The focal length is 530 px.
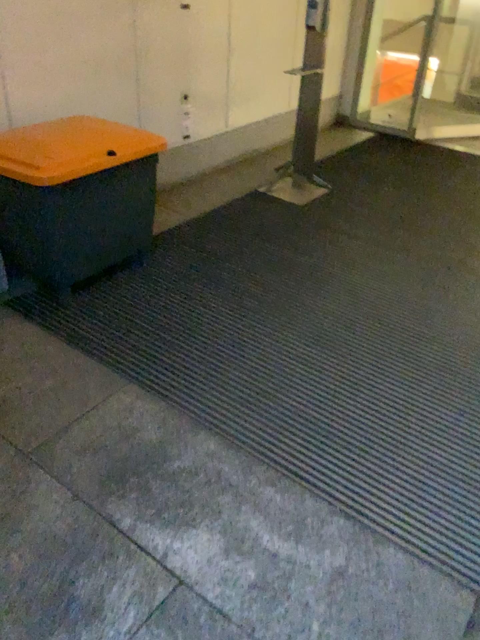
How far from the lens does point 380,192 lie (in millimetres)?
4121

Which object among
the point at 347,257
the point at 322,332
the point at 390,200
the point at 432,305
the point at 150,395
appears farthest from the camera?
the point at 390,200

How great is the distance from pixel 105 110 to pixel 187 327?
1.55m

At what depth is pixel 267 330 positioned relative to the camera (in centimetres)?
251

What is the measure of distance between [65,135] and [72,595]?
196 centimetres

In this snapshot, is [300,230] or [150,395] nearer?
[150,395]

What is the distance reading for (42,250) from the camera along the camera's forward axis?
7.79ft

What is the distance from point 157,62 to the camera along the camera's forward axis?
11.1ft

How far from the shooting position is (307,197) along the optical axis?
3.91 metres

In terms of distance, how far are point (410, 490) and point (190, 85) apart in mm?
3027

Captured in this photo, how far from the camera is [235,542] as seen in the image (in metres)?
1.57

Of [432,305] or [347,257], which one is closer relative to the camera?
[432,305]

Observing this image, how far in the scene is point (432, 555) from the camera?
1.58 metres

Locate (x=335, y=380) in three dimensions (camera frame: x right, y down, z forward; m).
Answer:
(0.40, 0.28, 2.23)

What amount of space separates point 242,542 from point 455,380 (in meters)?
1.22

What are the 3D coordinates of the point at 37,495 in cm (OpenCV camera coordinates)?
(-64, 58, 168)

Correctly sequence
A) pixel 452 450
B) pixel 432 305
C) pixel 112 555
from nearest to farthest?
pixel 112 555
pixel 452 450
pixel 432 305

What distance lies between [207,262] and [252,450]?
141cm

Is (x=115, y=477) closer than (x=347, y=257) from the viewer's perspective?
Yes

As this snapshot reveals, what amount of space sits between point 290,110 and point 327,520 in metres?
4.11

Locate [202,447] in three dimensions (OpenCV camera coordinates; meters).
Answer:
(-0.13, 0.48, 1.88)

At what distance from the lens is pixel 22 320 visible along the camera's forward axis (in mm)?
2471

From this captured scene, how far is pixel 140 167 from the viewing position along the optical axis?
257 centimetres
